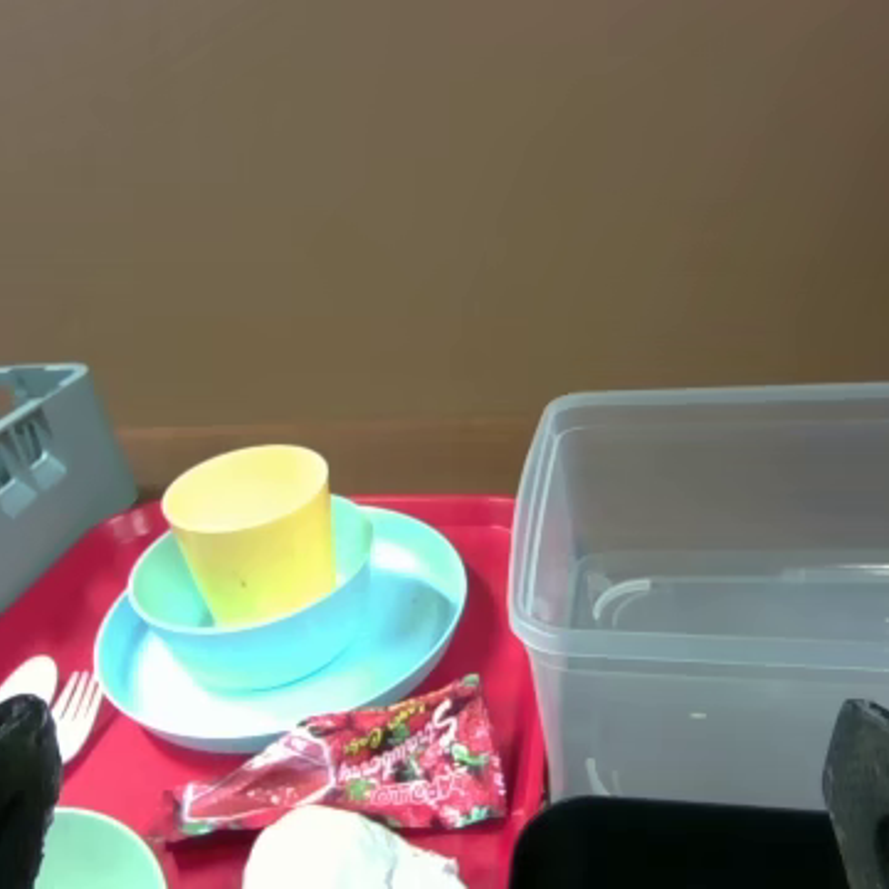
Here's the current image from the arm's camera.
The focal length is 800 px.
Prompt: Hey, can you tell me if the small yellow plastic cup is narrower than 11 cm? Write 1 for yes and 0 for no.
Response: 1

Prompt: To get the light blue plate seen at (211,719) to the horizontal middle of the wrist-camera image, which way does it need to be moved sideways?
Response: Right.

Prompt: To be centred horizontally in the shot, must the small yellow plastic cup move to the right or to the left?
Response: Right.

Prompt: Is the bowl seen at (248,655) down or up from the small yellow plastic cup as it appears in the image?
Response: Down.

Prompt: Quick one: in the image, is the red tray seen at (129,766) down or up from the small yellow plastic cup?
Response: Down.

